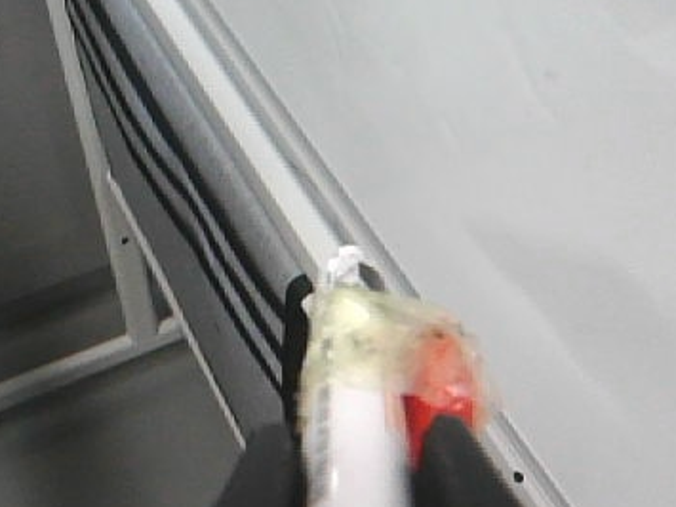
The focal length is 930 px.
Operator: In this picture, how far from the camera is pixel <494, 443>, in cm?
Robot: 29.8 cm
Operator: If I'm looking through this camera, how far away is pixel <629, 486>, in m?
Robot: 0.245 m
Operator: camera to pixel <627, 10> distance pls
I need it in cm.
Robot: 19.1 cm
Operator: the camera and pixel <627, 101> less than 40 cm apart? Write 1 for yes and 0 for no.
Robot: 1
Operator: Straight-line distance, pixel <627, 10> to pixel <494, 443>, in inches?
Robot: 6.1 in
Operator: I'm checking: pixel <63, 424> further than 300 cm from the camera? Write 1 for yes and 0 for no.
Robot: 0
